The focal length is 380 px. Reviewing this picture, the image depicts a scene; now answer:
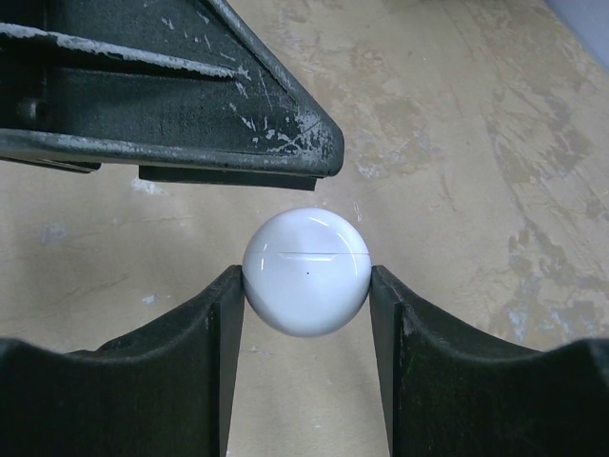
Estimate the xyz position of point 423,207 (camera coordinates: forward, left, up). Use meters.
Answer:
(0.300, -0.091, 0.021)

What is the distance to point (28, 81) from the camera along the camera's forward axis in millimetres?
83

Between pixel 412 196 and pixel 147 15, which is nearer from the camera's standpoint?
pixel 147 15

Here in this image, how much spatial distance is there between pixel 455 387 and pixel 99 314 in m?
0.25

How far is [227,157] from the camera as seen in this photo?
0.311 ft

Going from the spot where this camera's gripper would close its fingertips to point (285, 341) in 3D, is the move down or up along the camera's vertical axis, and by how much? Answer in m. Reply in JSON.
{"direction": "down", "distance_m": 0.057}

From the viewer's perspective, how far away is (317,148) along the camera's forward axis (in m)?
0.10

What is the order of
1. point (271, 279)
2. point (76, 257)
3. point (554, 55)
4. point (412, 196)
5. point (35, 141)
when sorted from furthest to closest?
point (554, 55)
point (412, 196)
point (76, 257)
point (271, 279)
point (35, 141)

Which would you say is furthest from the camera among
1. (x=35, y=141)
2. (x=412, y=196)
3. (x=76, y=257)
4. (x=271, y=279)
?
(x=412, y=196)

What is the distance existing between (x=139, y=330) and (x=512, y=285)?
27.9 centimetres

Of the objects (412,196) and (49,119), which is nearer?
(49,119)

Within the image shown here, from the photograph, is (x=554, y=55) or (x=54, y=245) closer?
(x=54, y=245)

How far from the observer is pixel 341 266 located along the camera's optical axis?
13.4 centimetres

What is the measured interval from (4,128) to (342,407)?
9.05 inches

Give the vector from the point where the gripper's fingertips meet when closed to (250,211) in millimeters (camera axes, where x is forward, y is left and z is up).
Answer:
(133, 44, 32)

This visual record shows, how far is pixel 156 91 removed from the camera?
0.09 metres

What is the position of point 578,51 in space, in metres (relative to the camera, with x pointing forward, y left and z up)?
(0.383, -0.278, 0.189)

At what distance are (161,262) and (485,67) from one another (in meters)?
0.35

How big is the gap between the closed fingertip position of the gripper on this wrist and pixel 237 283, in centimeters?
3.2

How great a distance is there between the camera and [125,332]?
0.24 m

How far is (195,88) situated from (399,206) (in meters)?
0.23

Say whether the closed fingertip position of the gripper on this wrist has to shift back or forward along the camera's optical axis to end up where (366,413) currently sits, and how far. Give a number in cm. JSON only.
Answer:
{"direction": "forward", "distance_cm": 9.3}

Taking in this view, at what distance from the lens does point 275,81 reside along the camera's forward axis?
9.6 cm

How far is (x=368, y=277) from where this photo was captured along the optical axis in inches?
5.47

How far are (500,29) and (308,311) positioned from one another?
39.9 centimetres

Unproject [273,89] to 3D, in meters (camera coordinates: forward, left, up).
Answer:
(0.097, 0.010, 0.037)

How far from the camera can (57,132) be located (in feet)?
0.29
